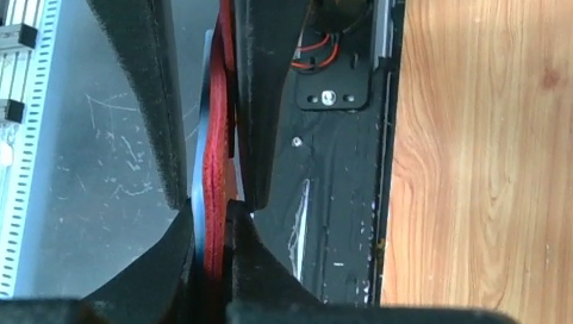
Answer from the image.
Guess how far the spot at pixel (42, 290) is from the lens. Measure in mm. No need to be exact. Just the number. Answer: 616
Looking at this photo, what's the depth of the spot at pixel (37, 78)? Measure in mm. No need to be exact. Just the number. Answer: 682
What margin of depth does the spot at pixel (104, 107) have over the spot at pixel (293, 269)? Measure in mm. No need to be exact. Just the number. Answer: 145
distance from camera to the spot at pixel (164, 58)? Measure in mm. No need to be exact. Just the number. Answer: 106
